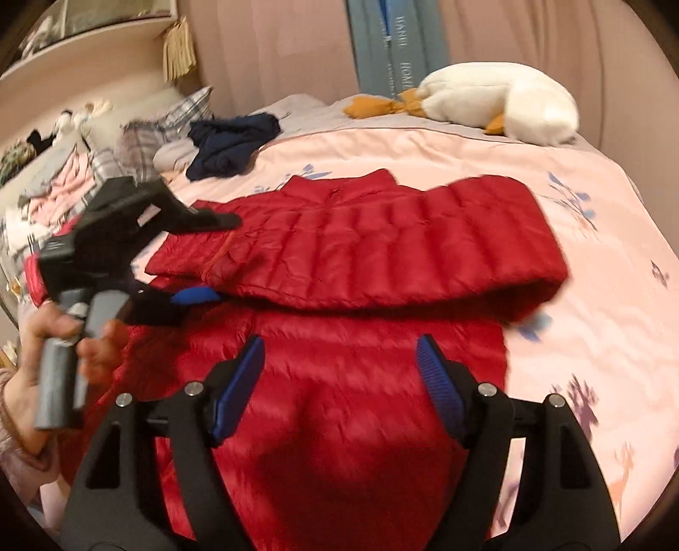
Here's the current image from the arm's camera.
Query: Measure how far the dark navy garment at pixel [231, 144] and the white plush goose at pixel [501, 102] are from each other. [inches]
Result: 28.8 inches
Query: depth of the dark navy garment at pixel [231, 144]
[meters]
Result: 0.628 meters
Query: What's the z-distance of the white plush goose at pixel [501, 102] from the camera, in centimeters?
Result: 46.0 centimeters
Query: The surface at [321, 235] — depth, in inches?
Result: 9.5 inches
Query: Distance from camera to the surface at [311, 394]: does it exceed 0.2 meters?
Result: no
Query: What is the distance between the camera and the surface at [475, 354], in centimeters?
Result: 15.4 centimeters
